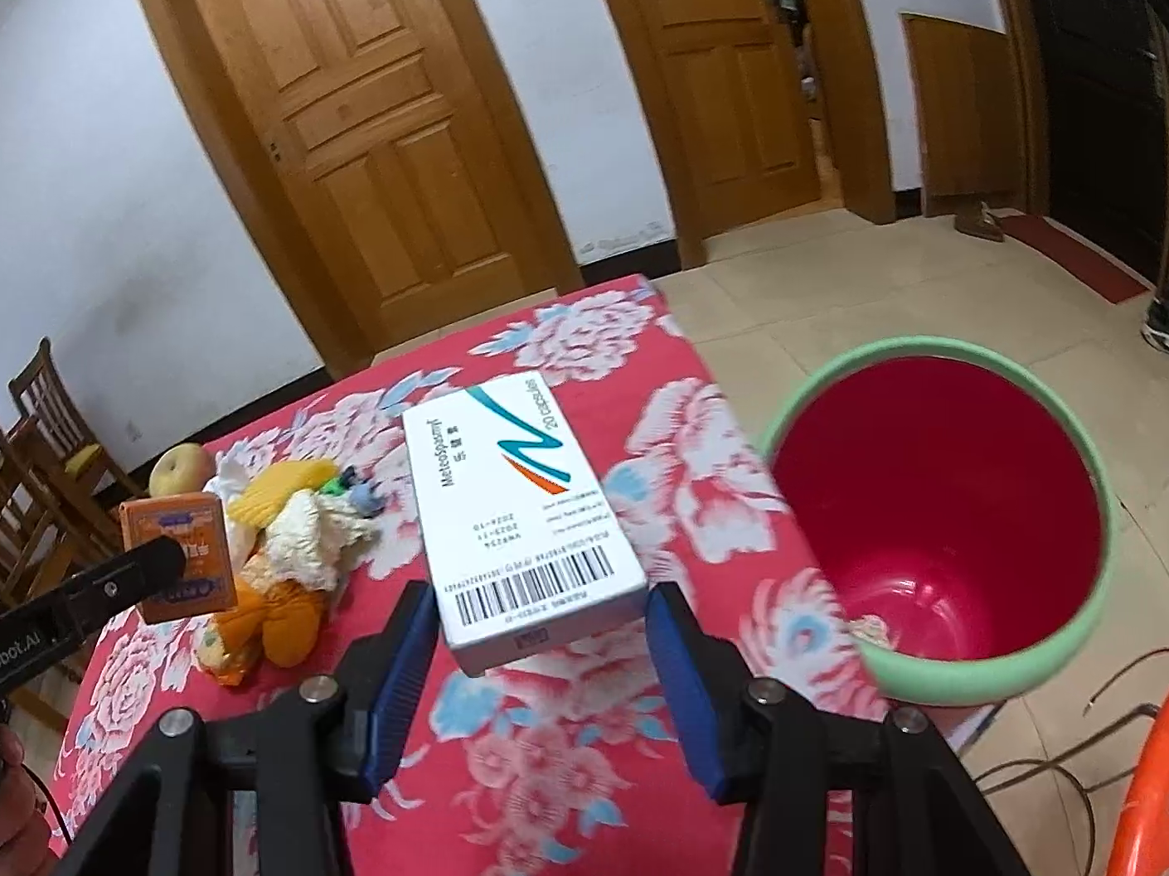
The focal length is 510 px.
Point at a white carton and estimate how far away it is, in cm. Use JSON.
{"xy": [531, 560], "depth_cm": 11.8}
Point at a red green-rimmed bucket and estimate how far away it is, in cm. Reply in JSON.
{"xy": [950, 496], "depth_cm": 31.9}
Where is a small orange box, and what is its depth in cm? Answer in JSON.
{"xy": [195, 519], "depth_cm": 16.8}
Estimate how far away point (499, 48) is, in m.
1.120
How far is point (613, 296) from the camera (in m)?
0.427
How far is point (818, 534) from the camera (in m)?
0.377
